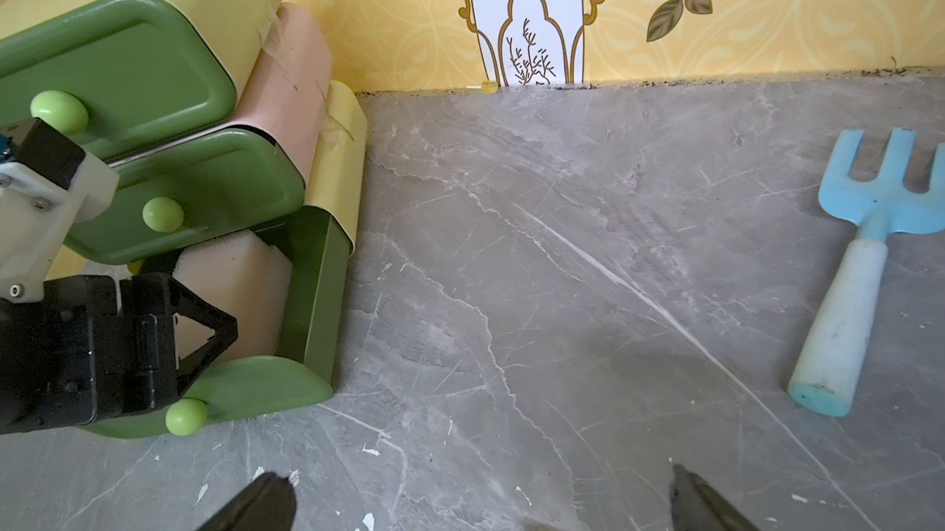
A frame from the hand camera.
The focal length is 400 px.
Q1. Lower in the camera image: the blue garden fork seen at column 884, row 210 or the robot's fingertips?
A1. the robot's fingertips

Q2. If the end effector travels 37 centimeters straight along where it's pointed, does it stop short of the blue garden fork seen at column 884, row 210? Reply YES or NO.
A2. NO

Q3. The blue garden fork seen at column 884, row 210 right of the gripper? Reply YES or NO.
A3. YES

